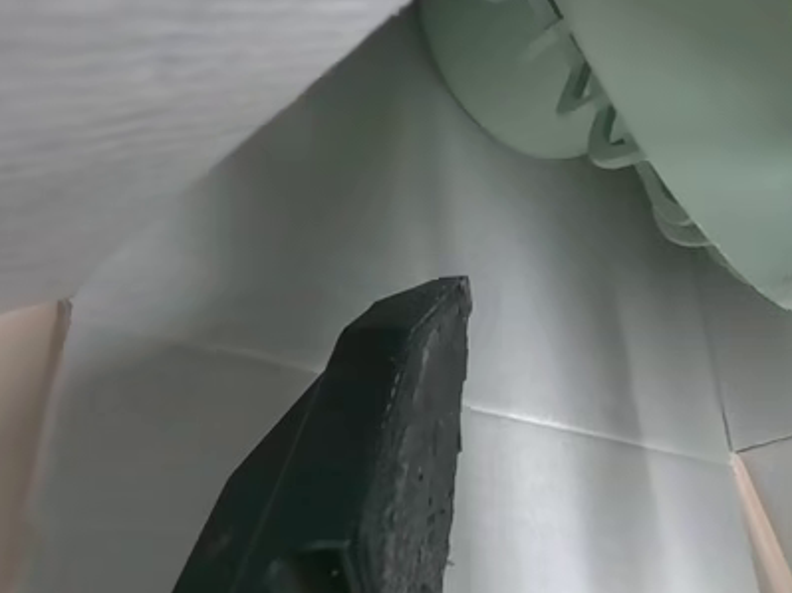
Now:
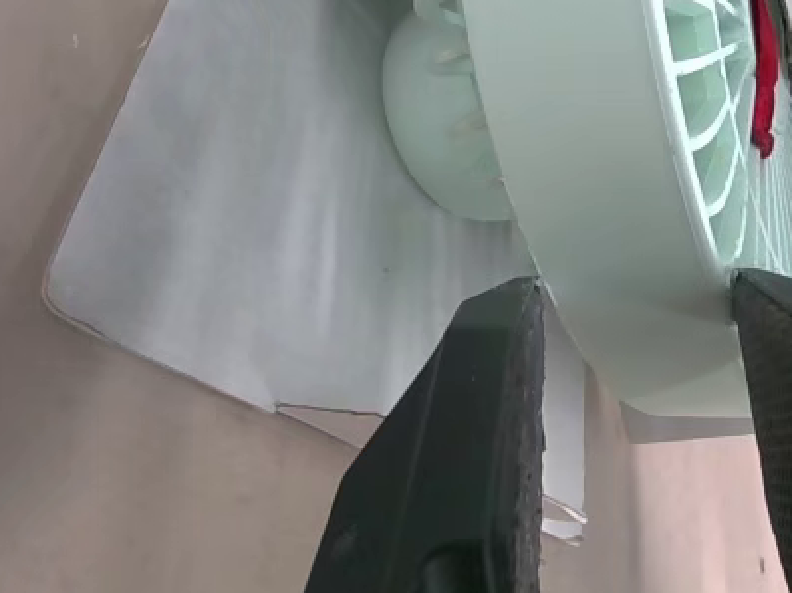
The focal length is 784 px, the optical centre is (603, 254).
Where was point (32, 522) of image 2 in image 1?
out of view
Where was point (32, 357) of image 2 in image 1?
out of view
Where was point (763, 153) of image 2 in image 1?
out of view
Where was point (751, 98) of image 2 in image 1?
out of view
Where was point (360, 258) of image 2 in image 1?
out of view
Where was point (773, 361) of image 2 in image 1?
on the gripper
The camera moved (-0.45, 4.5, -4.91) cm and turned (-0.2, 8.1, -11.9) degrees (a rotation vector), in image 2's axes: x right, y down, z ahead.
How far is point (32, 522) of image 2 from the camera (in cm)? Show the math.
Match in image 1: out of view, so can't triangulate
Depth by eye ≈ 8.3 cm
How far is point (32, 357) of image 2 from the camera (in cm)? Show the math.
Match in image 1: out of view, so can't triangulate
Depth by eye ≈ 8.6 cm
